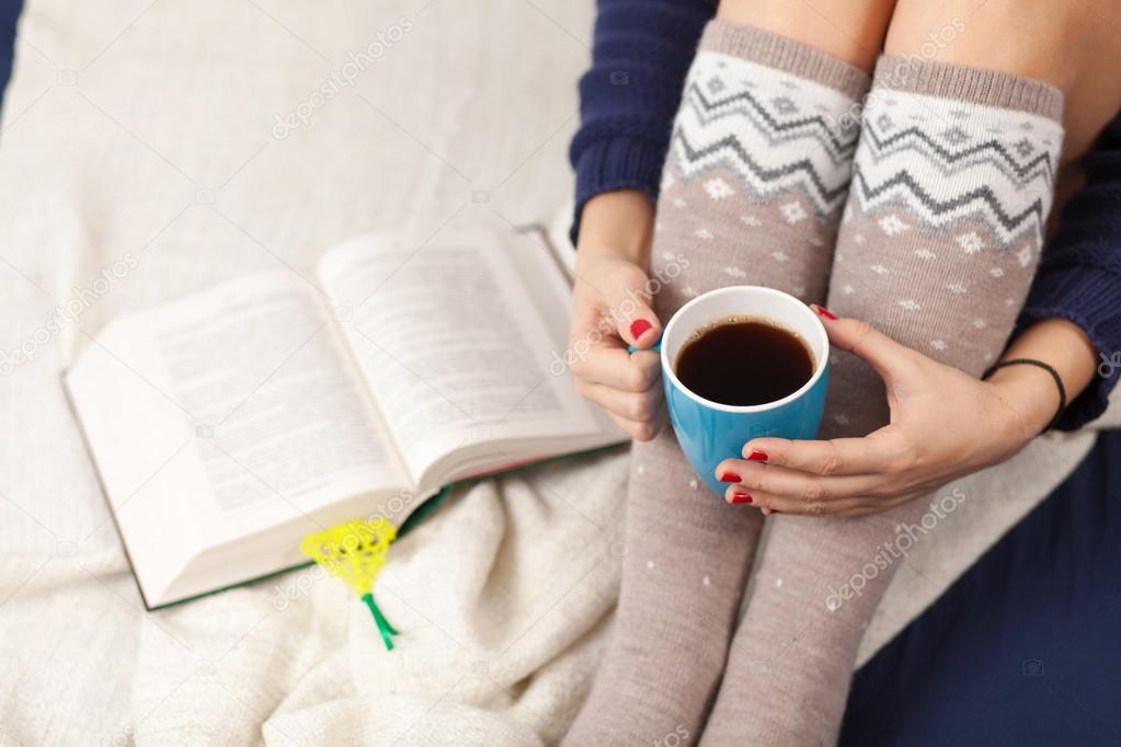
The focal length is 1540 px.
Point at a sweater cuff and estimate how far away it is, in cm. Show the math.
Position in the image: (617, 171)
Endpoints: (576, 194), (664, 146)
Size in pixels = sqrt((664 - 576)**2 + (194 - 146)**2) = 100 px
Actual size ~ 6.1 cm
Depth = focal length * actual size / size in pixels = 1540 * 6.1 / 100 = 93.9 cm
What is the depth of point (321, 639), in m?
0.931
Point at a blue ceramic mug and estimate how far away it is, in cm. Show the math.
Position in the image: (753, 420)
Endpoints: (699, 477), (778, 290)
Size in pixels = sqrt((778 - 699)**2 + (477 - 290)**2) = 203 px
Actual size ~ 10.0 cm
Depth = focal length * actual size / size in pixels = 1540 * 10.0 / 203 = 75.9 cm
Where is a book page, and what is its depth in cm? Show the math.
Position in the image: (229, 413)
Endpoints: (81, 416), (370, 410)
Size in pixels = sqrt((370 - 81)**2 + (416 - 410)**2) = 289 px
Actual size ~ 18.1 cm
Depth = focal length * actual size / size in pixels = 1540 * 18.1 / 289 = 96.4 cm
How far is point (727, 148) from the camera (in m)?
0.838
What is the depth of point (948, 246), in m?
0.797
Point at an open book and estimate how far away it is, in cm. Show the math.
Position in the image: (324, 399)
Endpoints: (100, 475), (567, 318)
Size in pixels = sqrt((567 - 100)**2 + (475 - 318)**2) = 493 px
Actual size ~ 30.9 cm
Depth = focal length * actual size / size in pixels = 1540 * 30.9 / 493 = 96.5 cm
